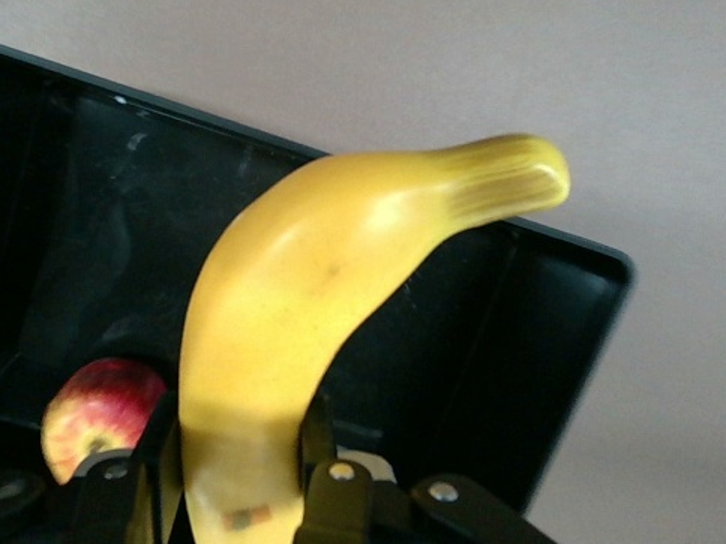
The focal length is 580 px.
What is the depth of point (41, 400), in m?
0.371
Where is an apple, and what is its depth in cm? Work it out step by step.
Location: (102, 408)
Endpoints: (40, 441), (163, 380)
Size in pixels = sqrt((163 - 40)**2 + (441 - 380)**2) = 137 px
Real size ~ 7.2 cm
Depth = focal length * real size / size in pixels = 580 * 7.2 / 137 = 30.5 cm
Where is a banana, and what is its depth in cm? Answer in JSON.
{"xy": [323, 248], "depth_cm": 12.2}
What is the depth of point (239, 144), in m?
0.342
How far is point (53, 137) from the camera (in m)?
0.340
